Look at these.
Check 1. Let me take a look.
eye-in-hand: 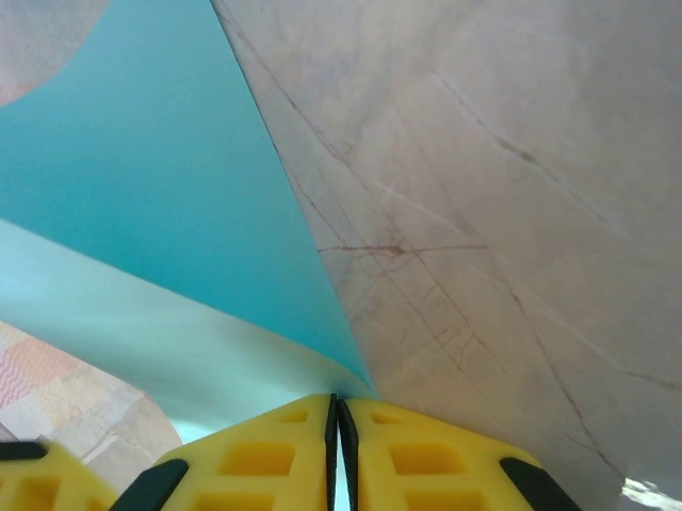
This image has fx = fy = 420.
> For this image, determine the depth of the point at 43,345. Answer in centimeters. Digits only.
21.4
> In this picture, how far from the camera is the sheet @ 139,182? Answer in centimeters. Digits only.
9.6
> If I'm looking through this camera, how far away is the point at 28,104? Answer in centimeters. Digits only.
10.5
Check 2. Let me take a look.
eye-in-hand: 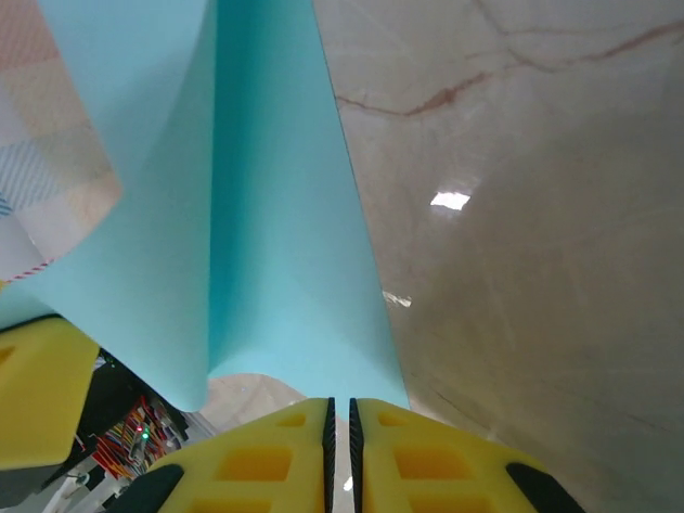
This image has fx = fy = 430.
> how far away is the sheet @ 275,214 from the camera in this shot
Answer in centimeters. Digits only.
9.3
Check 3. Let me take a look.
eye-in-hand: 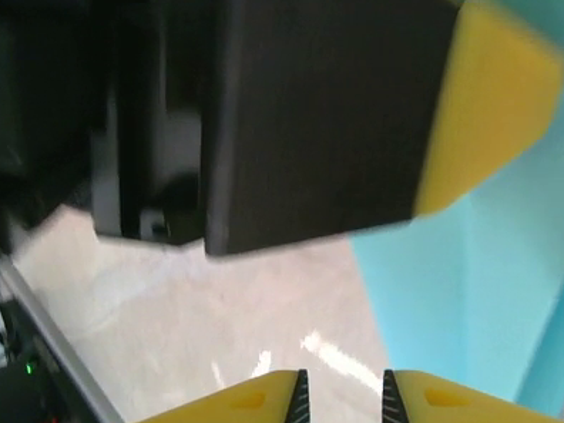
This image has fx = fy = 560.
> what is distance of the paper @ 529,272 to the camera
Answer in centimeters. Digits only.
13.0
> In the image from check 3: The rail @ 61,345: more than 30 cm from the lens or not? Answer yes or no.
Yes.
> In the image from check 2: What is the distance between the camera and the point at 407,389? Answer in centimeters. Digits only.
9.6
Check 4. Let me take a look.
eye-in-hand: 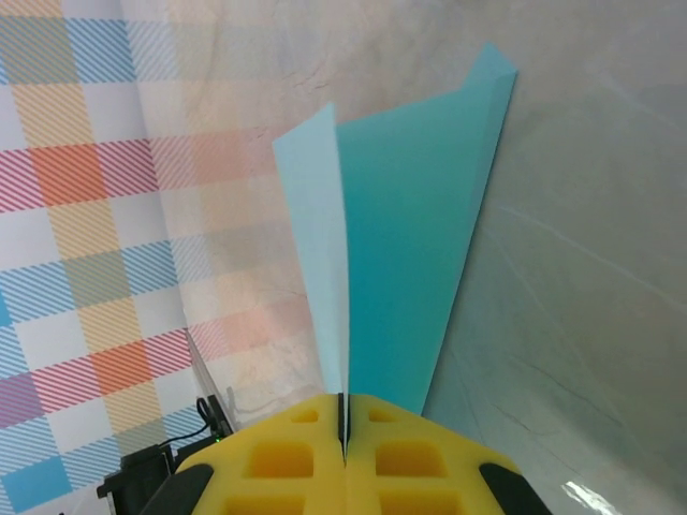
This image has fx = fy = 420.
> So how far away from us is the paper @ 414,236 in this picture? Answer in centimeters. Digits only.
11.2
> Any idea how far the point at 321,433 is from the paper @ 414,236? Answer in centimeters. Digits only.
5.8
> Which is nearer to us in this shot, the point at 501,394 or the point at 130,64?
point at 501,394
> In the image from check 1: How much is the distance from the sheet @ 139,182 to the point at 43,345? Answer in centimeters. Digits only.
17.1
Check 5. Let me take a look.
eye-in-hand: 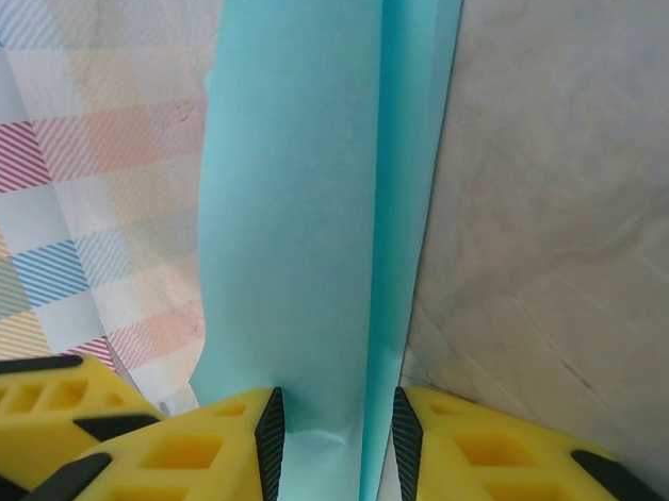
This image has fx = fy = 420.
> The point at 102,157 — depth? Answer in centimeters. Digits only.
26.3
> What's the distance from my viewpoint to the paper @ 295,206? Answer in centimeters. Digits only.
7.9
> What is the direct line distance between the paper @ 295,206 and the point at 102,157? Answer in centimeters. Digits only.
23.6
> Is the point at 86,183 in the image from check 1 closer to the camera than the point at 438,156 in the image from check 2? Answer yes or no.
No.
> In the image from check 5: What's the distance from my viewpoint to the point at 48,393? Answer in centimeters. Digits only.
12.1
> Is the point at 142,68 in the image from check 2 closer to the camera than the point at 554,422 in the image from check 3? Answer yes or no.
No.
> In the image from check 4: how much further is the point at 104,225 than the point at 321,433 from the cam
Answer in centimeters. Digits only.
62.0
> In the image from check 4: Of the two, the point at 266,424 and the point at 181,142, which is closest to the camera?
point at 266,424
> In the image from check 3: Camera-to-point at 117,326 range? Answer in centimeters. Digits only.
35.4
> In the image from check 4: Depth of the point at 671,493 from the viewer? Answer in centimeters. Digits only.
7.2
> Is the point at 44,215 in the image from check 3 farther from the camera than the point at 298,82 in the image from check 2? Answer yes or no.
Yes.
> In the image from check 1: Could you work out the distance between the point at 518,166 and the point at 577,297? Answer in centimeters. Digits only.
1.9
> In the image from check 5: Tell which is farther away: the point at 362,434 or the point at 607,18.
point at 362,434
